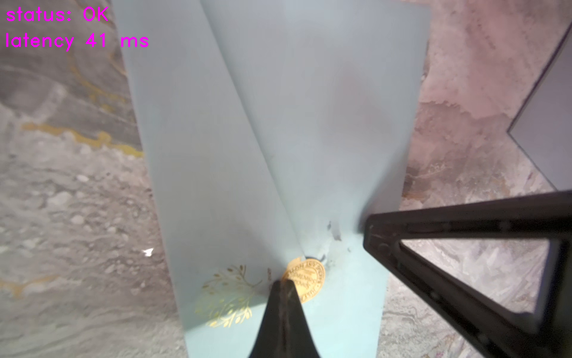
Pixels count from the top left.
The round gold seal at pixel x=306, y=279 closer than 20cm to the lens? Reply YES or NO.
YES
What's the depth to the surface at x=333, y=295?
11.1cm
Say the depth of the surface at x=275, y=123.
7.6cm
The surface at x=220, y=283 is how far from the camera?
8.6cm
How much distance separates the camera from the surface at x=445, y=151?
10.8cm
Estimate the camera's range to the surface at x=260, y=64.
6.9cm
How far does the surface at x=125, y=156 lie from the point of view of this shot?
6.4cm
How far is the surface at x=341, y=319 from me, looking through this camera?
11.9cm
